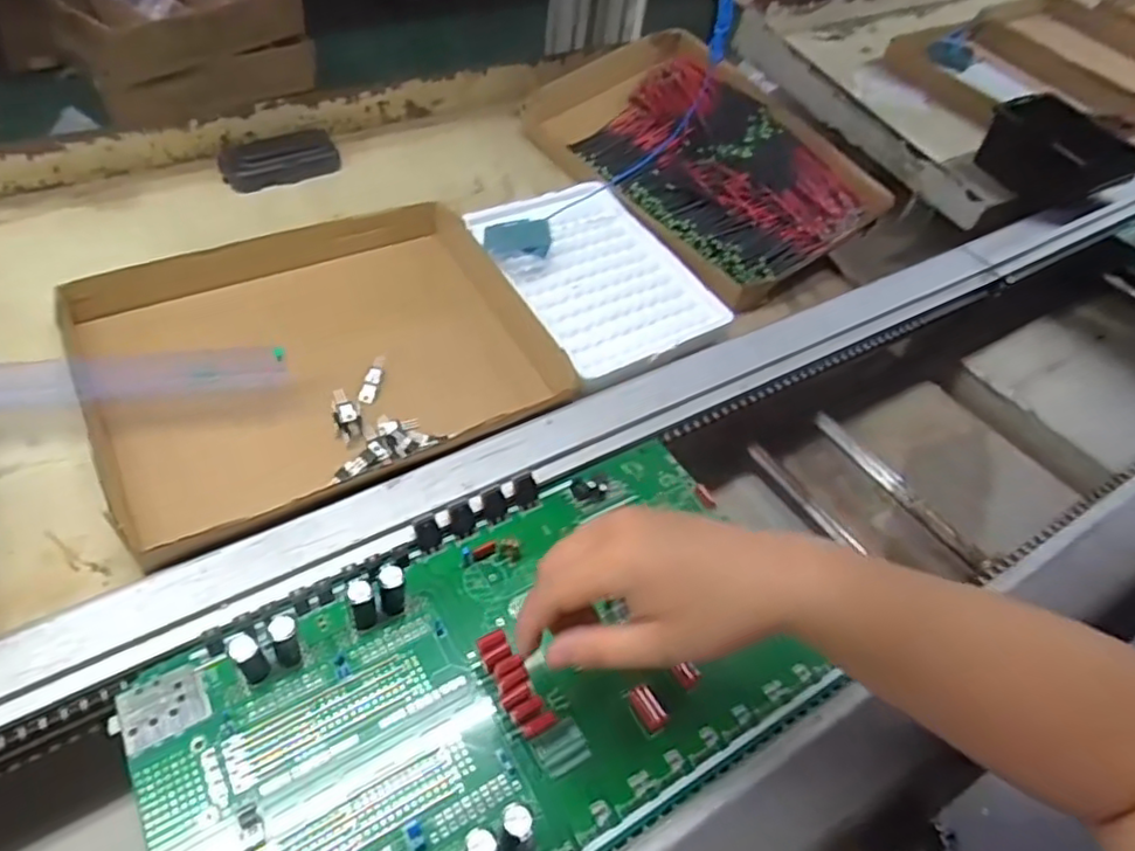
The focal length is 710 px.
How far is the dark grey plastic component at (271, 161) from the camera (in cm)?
67.6
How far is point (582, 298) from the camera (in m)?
0.602
